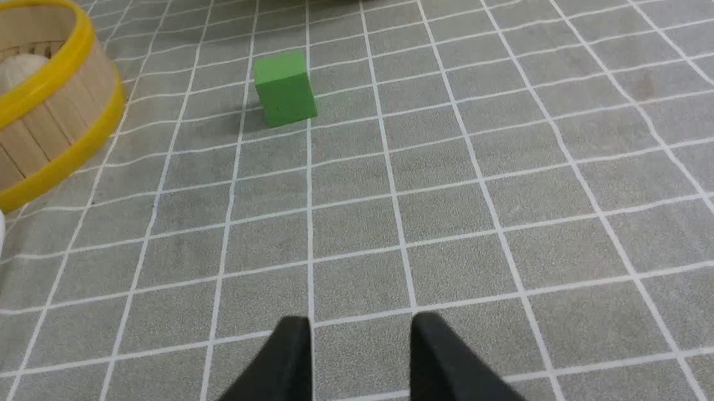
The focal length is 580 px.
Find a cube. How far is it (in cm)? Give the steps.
Position in the image: (281, 71)
Opposite edges: (276, 54), (291, 122)
Apparent size = √((291 - 276)² + (122 - 54)²) = 70 px
Real size ≈ 4.7 cm
Depth = focal length × real size / apparent size = 580 × 4.7 / 70 = 38.9 cm
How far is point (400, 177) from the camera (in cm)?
33.6
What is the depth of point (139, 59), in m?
0.52
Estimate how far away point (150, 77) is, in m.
0.49
